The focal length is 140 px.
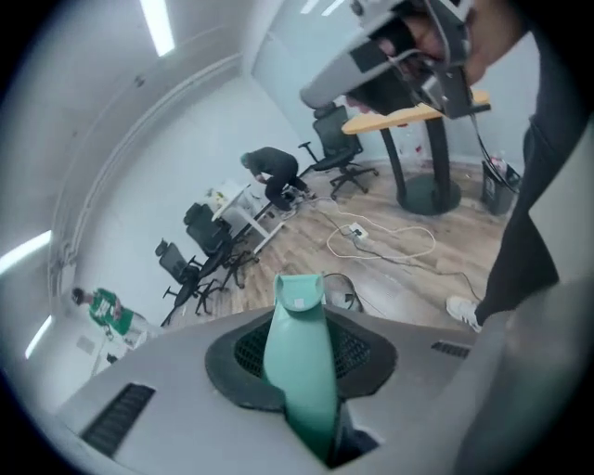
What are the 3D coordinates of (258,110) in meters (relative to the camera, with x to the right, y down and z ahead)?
(-0.735, -2.378, 2.060)

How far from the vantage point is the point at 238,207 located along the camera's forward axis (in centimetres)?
154.9

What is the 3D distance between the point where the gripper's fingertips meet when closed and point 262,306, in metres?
1.259

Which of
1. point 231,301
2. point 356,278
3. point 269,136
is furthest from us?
point 269,136

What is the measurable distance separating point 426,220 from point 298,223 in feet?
4.414

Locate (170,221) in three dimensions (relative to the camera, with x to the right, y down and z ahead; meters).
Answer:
(-2.393, -0.286, 2.090)

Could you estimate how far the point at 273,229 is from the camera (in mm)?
2067

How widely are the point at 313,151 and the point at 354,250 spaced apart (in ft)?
7.896

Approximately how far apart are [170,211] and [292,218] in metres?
2.299

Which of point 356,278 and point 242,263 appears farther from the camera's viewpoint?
point 242,263

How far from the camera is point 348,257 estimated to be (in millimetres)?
1017

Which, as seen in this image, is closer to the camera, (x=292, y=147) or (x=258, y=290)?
(x=258, y=290)

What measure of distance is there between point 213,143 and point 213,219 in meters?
1.698

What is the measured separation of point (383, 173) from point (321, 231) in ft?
3.422

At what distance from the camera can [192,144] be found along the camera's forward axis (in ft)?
6.061

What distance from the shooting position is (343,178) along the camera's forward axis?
1.569 m

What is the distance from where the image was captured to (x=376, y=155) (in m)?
1.696

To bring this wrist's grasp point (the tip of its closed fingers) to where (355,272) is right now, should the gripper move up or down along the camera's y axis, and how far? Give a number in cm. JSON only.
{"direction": "down", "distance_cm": 19.4}

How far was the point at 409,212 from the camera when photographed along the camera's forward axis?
92.2 cm

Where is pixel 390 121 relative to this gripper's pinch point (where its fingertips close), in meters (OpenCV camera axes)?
(0.375, -0.531, 0.304)

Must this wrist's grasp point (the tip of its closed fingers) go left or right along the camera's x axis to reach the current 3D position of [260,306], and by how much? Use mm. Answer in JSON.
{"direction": "left", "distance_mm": 350}

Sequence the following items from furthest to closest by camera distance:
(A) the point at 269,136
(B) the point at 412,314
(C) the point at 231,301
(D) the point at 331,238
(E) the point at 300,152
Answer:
(E) the point at 300,152 > (A) the point at 269,136 > (C) the point at 231,301 > (D) the point at 331,238 > (B) the point at 412,314

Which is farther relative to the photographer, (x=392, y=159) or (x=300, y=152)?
(x=300, y=152)

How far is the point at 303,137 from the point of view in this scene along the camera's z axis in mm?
2429

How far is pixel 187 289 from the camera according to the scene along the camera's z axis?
149.1 cm

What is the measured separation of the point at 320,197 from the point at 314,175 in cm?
97.9

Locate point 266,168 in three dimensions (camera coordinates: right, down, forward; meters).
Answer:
(-0.378, -0.843, 1.606)
